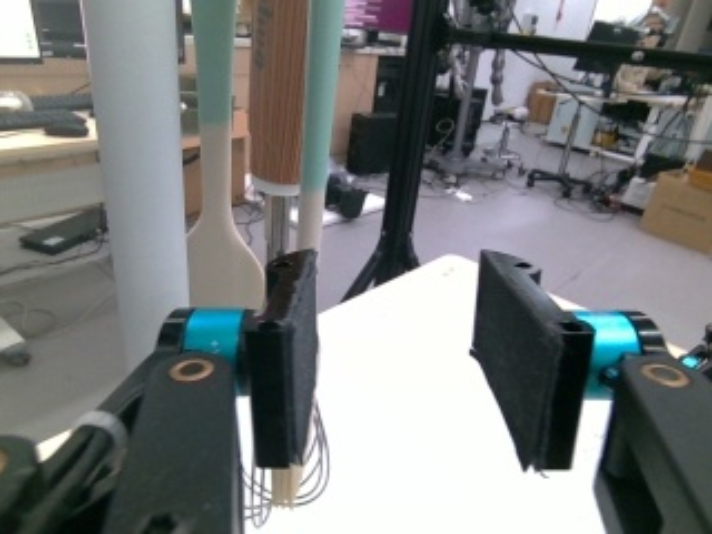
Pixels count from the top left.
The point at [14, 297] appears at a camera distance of 170 centimetres.
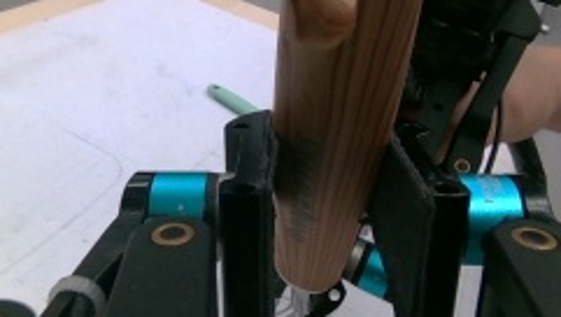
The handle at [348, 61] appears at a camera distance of 8 centimetres.
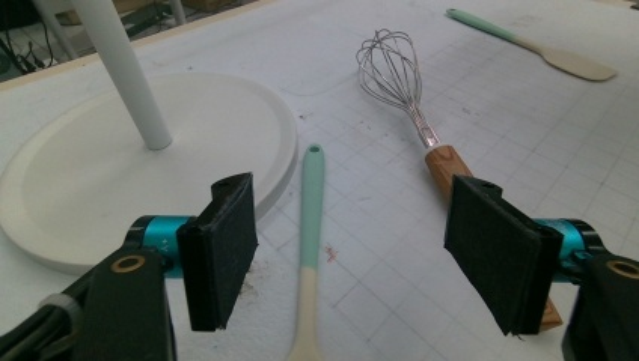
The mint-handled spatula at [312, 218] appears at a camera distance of 21 centimetres.
